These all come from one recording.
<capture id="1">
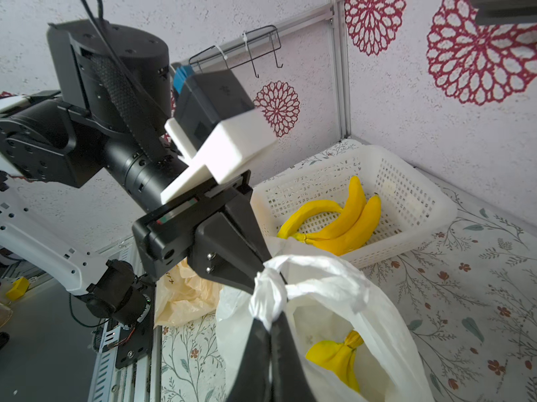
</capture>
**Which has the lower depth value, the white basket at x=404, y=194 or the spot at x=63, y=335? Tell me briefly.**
the white basket at x=404, y=194

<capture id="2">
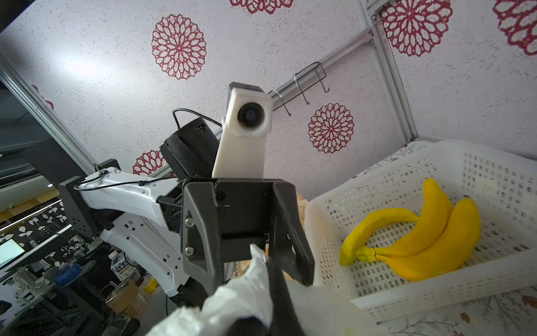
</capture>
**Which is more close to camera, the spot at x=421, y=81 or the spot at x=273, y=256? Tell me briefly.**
The spot at x=273, y=256 sits closer.

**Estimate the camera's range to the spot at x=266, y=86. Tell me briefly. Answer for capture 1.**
68.6 cm or so.

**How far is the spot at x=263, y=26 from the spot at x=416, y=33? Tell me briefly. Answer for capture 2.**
Just about 42.3 cm.

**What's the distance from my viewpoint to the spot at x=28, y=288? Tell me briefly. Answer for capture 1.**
71.5 cm from the camera.

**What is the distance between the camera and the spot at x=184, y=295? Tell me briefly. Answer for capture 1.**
Somewhere near 48.2 cm.

